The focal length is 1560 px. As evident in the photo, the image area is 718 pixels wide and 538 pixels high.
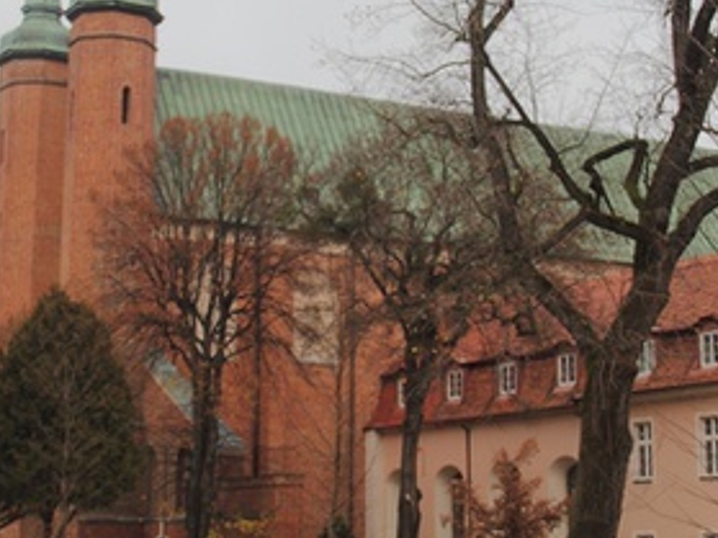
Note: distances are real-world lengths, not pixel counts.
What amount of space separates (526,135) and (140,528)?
26151 mm

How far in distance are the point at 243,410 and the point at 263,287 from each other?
975 centimetres

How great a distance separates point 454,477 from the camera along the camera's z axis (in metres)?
44.5

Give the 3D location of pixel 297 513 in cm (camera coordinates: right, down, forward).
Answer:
(-188, 747, 4808)

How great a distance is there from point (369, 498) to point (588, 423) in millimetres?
27471

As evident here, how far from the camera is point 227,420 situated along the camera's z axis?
52.0 meters

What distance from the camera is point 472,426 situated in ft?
142

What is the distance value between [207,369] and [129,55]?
44.1 feet

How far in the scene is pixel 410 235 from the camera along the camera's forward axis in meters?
36.4

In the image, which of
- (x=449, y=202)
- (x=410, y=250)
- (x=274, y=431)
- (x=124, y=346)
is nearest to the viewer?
(x=449, y=202)

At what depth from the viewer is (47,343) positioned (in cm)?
4166

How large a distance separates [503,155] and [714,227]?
3852cm

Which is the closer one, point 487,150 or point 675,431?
point 487,150

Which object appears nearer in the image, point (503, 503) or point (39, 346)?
point (503, 503)

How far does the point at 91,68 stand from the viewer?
166 feet

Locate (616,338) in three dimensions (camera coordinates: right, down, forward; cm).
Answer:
(346, 93, 2097)

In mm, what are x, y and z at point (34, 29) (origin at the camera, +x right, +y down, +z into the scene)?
(-11280, -8329, 54413)

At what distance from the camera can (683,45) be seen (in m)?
21.1

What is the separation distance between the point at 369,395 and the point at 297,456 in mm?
3075

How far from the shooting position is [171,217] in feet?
141

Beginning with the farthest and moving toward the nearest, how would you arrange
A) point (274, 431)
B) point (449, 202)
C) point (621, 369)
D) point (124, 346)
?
point (274, 431) → point (124, 346) → point (449, 202) → point (621, 369)

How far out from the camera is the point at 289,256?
4283 centimetres
